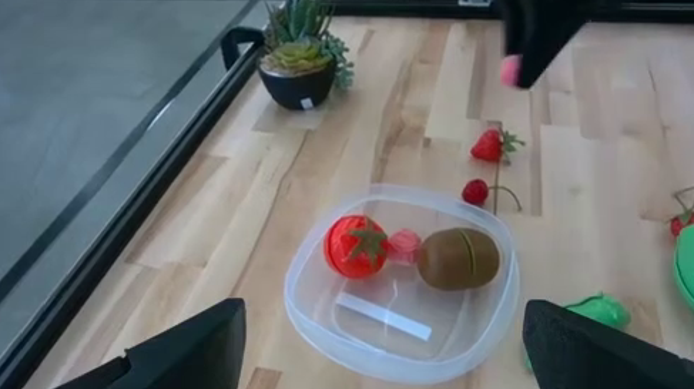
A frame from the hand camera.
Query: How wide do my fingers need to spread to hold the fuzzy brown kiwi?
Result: about 6.6 centimetres
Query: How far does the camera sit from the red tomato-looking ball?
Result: about 38.1 centimetres
